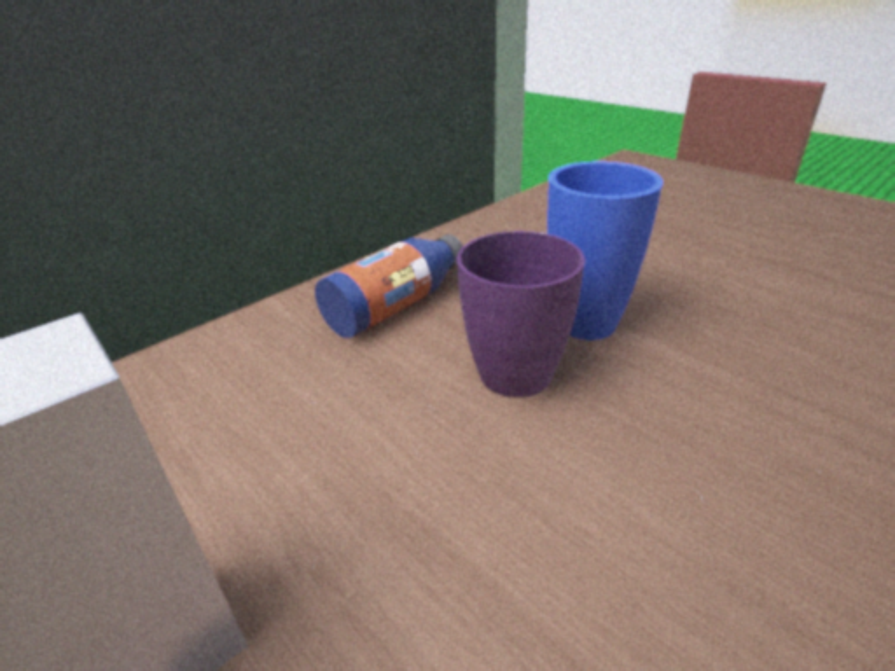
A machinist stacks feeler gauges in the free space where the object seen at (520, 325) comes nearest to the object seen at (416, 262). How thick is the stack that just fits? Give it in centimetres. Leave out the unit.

7.9

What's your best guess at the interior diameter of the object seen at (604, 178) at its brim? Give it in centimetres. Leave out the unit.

6.7

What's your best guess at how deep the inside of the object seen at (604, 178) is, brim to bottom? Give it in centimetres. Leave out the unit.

11.7

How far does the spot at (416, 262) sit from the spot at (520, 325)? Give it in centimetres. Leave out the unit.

15.4

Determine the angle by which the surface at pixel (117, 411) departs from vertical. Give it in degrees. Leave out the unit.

0

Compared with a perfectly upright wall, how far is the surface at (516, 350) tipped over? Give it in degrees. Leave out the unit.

8

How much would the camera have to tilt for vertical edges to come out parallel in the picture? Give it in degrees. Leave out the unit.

34

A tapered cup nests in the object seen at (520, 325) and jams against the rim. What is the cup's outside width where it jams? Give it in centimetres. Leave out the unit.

7.4

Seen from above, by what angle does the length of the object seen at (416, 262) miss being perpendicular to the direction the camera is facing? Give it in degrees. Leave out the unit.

47

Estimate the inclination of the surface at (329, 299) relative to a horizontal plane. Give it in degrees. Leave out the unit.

90

